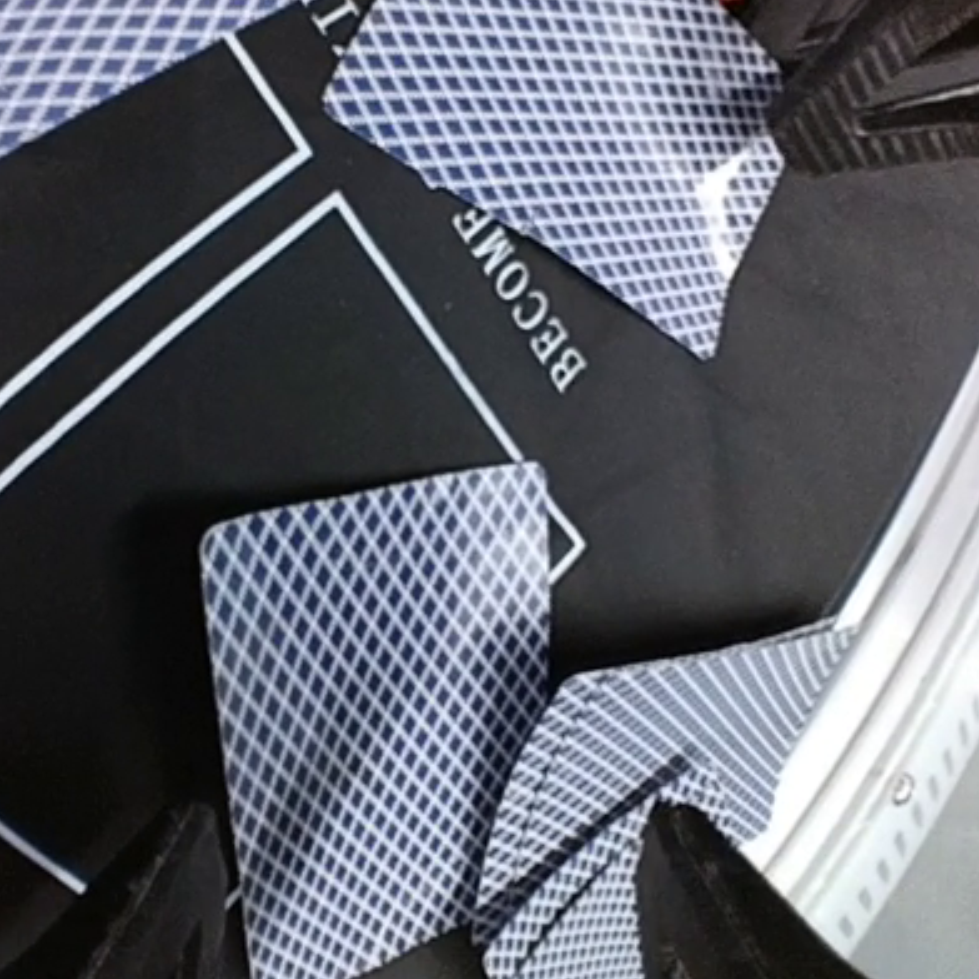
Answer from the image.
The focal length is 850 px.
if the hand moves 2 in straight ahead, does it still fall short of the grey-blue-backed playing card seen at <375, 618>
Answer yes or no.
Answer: No.
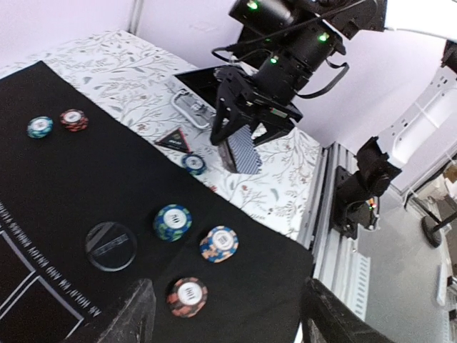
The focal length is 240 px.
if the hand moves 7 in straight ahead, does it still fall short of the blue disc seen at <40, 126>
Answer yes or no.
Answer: Yes.
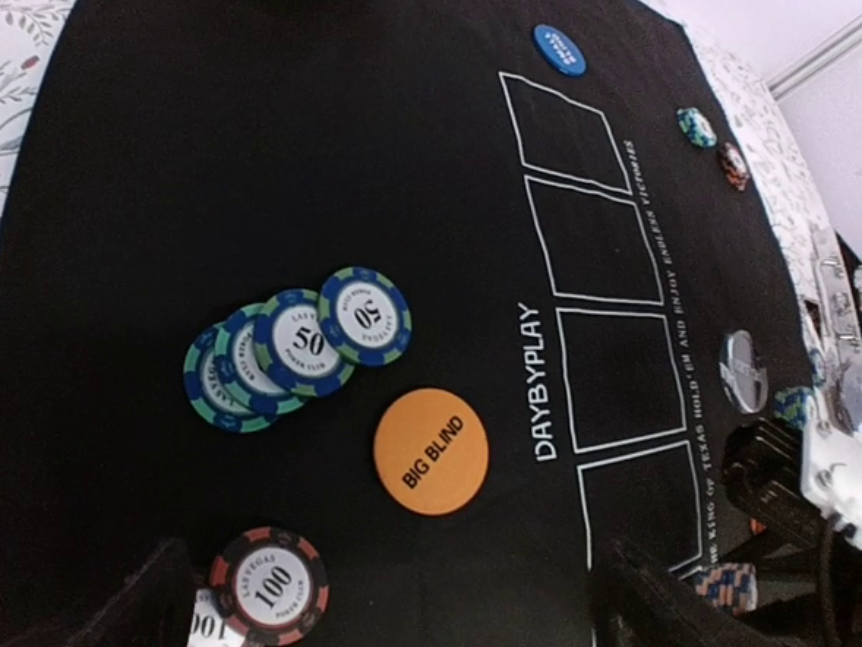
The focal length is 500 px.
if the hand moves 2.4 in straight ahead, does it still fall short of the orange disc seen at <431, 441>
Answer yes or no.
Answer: Yes.
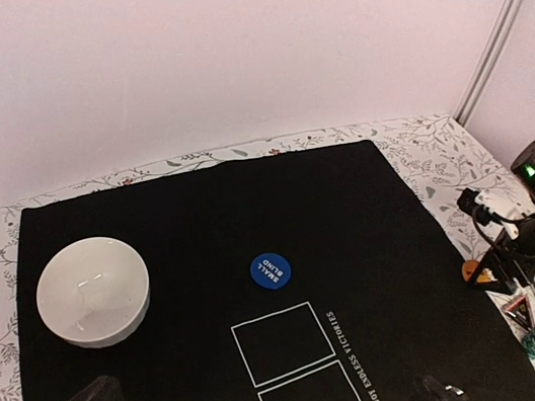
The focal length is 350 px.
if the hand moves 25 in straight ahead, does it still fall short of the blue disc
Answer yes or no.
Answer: No.
